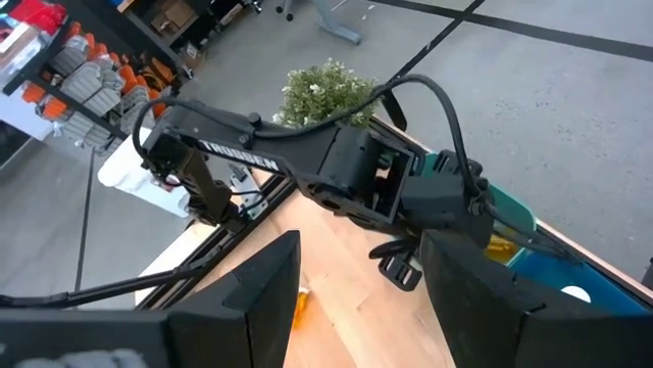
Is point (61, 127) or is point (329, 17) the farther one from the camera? Point (329, 17) is deeper.
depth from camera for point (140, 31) Roughly 3.72 m.
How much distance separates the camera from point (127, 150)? Roughly 2.11 m.
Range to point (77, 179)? That's 3.96 m.
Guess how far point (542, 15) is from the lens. 1.73 m.
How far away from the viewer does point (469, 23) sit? 2.00 m from the camera.
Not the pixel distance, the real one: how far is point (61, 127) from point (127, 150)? About 0.55 m apart.
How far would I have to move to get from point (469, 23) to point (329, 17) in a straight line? It comes to 1.16 m.
